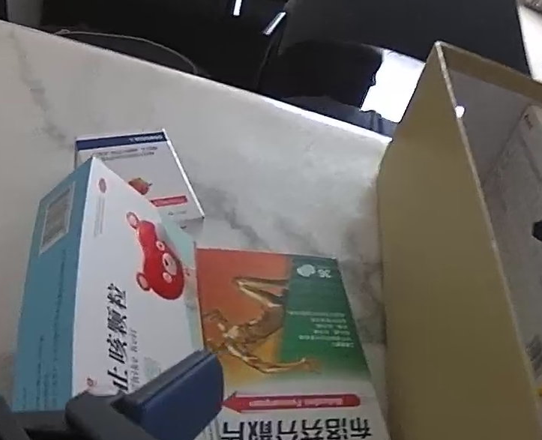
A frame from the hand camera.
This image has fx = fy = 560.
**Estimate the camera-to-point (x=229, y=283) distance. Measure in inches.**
Approx. 11.1 inches

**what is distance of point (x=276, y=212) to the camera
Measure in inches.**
Approx. 14.4 inches

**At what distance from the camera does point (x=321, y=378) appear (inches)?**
Approx. 9.9 inches

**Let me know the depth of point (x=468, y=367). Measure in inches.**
Approx. 7.5 inches

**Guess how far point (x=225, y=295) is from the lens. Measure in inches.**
Approx. 10.9 inches

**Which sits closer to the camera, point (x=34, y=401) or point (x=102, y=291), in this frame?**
Point (x=34, y=401)

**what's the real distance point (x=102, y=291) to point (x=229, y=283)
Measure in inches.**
Approx. 3.7 inches

